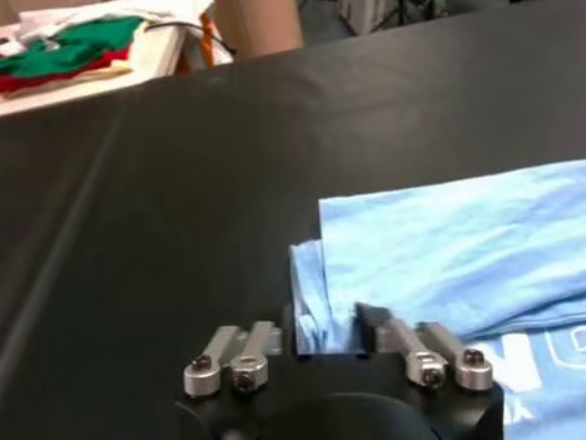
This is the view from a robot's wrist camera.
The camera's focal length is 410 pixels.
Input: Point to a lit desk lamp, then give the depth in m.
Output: No lit desk lamp visible
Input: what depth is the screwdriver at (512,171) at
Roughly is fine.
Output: Screwdriver not found
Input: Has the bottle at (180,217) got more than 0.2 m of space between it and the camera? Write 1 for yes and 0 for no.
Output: Bottle not visible
Input: Point to any shirt.
Output: (508,251)
